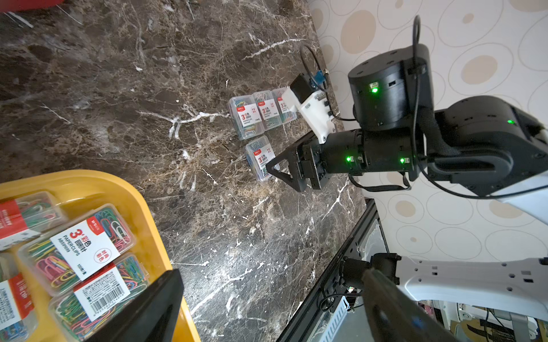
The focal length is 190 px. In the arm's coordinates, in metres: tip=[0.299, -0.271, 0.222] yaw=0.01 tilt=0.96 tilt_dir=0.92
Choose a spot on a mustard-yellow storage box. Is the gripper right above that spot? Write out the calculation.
Mustard-yellow storage box: pixel (119, 184)
Where the gripper would land: (164, 243)
Offset right in the picture ≈ -0.059 m
Offset up in the picture ≈ 0.058 m
Picture right, in the arm's axes = (cos(yaw), sin(yaw)) = (cos(0.01), sin(0.01)) = (1.000, 0.010)
Picture up, in the arm's axes = (-sin(yaw), cos(yaw)) = (-0.010, 1.000)
Move = offset right * picture right + offset up * picture up = -0.059 * (1.000, 0.010) + 0.058 * (-0.010, 1.000) = (-0.060, 0.057) m
Goal = tip + move = (0.299, -0.271) + (-0.060, 0.057) = (0.239, -0.214) m
Length of the move = sqrt((-0.060)^2 + 0.057^2) = 0.083 m
Lined up (within 0.02 m)? 0.083 >= 0.02, so no
